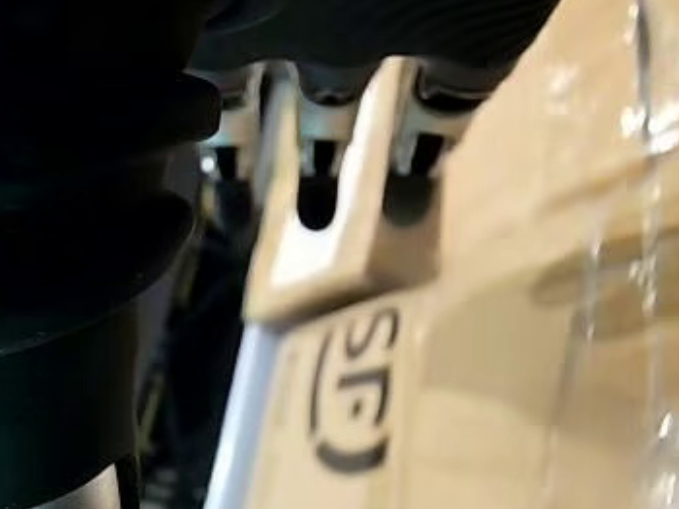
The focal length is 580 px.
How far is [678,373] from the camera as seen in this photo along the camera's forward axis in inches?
5.70

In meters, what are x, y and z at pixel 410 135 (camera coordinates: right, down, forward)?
(0.017, -0.030, 0.158)

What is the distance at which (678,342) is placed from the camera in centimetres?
14.7

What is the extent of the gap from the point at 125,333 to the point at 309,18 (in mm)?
53

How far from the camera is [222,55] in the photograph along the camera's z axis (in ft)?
0.312

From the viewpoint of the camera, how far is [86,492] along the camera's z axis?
68mm

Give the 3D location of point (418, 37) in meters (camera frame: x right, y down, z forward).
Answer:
(0.012, -0.034, 0.099)

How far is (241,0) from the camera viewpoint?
0.062m

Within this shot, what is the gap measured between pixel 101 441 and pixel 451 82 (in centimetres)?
9.8

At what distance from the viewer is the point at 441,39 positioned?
102 millimetres

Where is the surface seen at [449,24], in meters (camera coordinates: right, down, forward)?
(0.016, -0.035, 0.098)

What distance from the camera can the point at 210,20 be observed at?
6.6 centimetres

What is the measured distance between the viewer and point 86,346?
0.203 ft

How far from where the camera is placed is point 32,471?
0.060 meters
